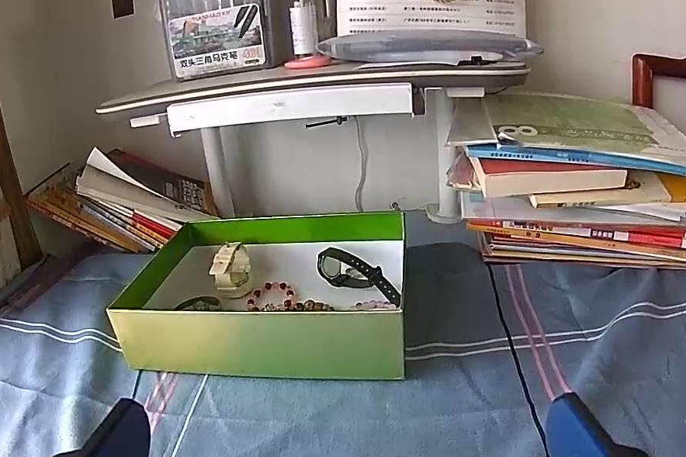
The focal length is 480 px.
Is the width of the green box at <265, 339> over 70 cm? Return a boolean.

false

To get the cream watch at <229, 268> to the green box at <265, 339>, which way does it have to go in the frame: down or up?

down

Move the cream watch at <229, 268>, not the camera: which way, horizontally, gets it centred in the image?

right

